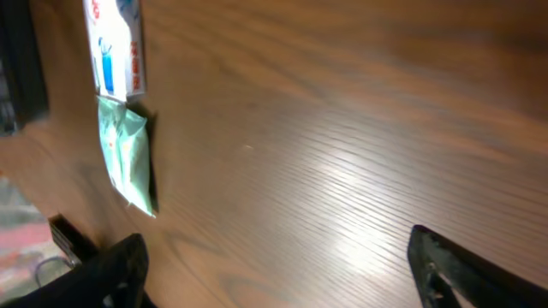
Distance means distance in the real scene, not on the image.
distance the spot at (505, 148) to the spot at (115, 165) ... 345 mm.
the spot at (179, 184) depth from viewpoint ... 297 mm.
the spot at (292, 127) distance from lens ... 199 mm.
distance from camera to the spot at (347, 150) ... 181 mm.
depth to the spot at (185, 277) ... 349 mm.
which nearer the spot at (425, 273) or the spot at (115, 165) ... The spot at (425, 273).
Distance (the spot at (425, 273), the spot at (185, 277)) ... 329 mm.
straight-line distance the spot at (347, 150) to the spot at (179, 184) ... 191 mm.
